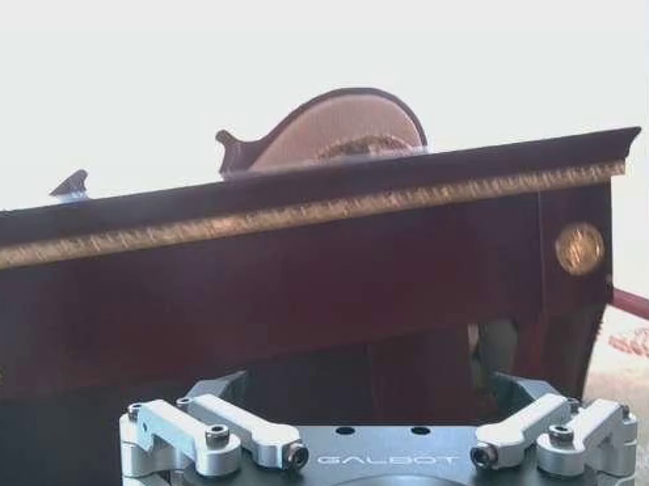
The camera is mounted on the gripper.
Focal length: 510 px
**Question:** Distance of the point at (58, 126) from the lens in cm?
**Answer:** 250 centimetres

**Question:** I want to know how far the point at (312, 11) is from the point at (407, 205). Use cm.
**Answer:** 241 centimetres

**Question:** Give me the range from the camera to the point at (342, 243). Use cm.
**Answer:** 41 centimetres

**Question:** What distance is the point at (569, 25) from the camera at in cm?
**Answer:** 265 centimetres

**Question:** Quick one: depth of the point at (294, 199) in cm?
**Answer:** 40 centimetres

